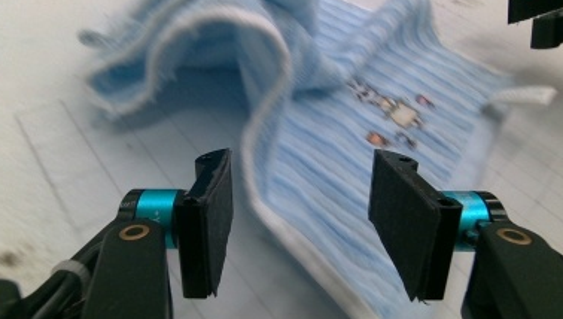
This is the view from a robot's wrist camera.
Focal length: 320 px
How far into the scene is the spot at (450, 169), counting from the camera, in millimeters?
Looks like 186 millimeters.

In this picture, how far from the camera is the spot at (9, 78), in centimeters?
The depth is 15.9 centimeters.

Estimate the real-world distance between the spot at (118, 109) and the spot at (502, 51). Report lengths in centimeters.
About 34.4 centimeters.

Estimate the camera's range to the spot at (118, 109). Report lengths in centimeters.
16.2 centimeters or so.

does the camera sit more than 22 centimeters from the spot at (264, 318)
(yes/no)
No.

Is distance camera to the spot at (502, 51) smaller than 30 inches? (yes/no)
Yes.

